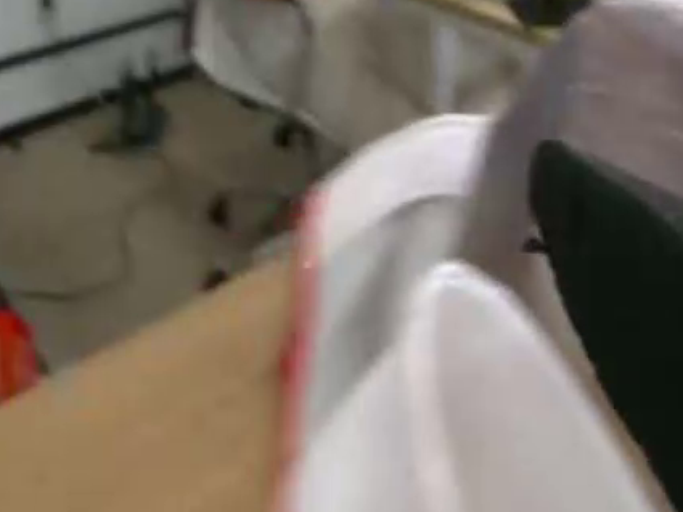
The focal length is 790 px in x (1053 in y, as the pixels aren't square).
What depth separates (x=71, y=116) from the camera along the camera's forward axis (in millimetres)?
3125

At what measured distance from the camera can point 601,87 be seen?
1.295 feet

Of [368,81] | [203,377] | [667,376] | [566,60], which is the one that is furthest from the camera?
[368,81]

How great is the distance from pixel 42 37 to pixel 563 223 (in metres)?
3.11

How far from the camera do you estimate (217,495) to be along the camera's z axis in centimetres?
59.5

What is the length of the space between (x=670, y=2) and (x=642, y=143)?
49 mm

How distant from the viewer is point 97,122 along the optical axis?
3.18 meters

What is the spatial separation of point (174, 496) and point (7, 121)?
264.9 centimetres

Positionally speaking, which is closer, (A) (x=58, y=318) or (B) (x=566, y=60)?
(B) (x=566, y=60)

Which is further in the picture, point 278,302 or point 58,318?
point 58,318

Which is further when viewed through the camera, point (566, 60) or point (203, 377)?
point (203, 377)

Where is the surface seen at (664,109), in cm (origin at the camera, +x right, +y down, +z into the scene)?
(14.4, -5.1, 39.1)

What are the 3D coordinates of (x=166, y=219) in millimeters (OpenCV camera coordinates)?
(-607, -95, 2661)

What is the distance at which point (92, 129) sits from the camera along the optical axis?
315.2 centimetres

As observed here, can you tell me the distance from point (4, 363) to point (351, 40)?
1.01 m

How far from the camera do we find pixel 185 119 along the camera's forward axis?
3.26 m

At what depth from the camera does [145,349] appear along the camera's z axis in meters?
0.71

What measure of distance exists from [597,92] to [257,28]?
1743mm

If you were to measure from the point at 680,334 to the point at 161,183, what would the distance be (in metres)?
2.84

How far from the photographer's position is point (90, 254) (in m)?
2.47

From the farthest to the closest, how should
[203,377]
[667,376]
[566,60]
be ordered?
[203,377]
[566,60]
[667,376]

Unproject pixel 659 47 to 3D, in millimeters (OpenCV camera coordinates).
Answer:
(141, -72, 386)

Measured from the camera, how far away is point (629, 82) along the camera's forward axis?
39.2 centimetres
